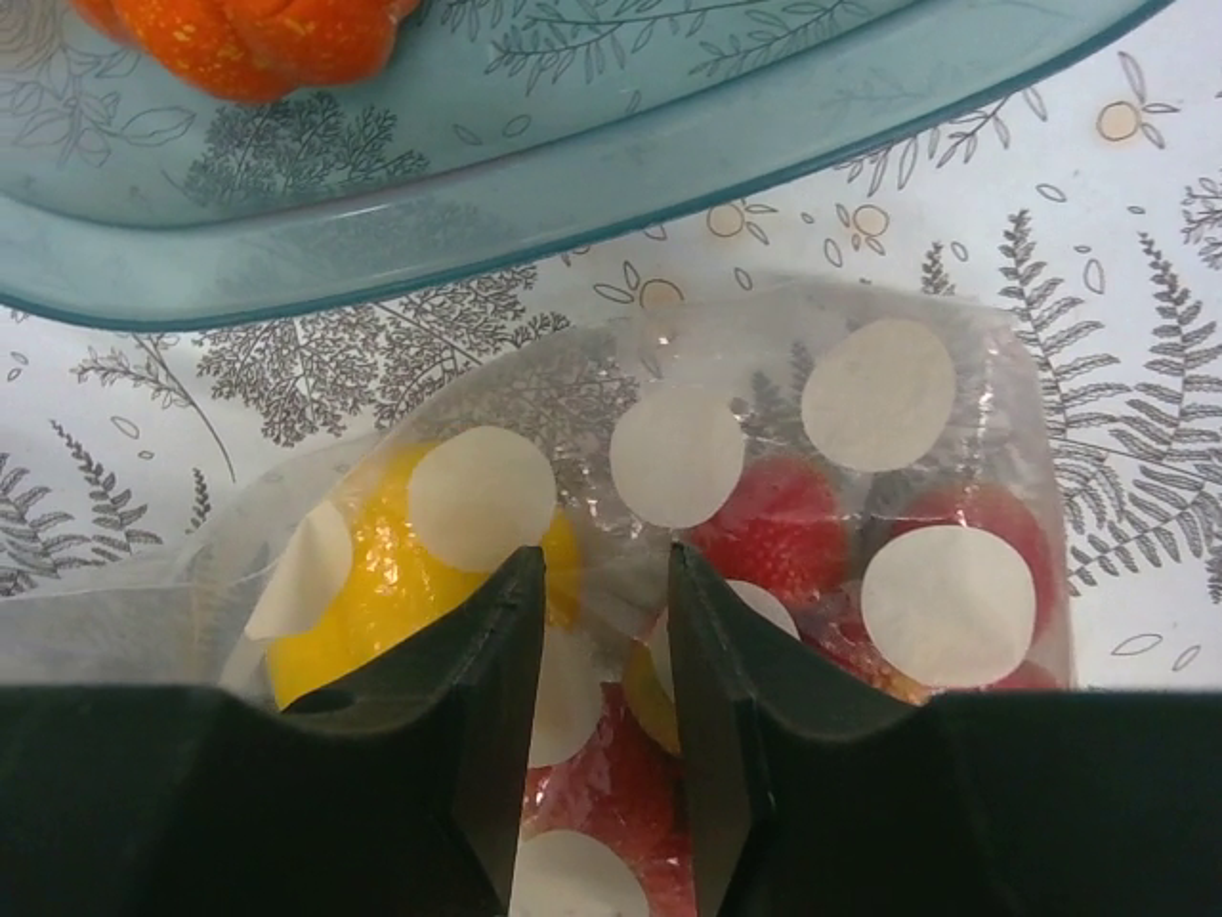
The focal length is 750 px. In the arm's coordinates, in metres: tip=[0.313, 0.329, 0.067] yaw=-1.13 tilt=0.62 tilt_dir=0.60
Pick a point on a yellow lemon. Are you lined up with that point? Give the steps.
Yellow lemon: pixel (396, 591)
Where the gripper would land if lowered vertically: (607, 554)
Error right in the image ≈ -0.041 m
Error up in the image ≈ -0.005 m
Image right, in the arm's axes = (cos(yaw), sin(yaw)) = (cos(-1.13), sin(-1.13)) = (0.427, -0.904)
Image up, in the arm's axes = (-sin(yaw), cos(yaw)) = (0.904, 0.427)
Move = error right × image right + error up × image up = -0.041 × (0.427, -0.904) + (-0.005) × (0.904, 0.427) = (-0.022, 0.035) m
Goal = tip + move = (0.313, 0.329) + (-0.022, 0.035) = (0.291, 0.364) m
Distance to move = √((-0.022)² + 0.035²) = 0.041 m
Lined up (within 0.02 m)? 0.041 ≥ 0.02, so no
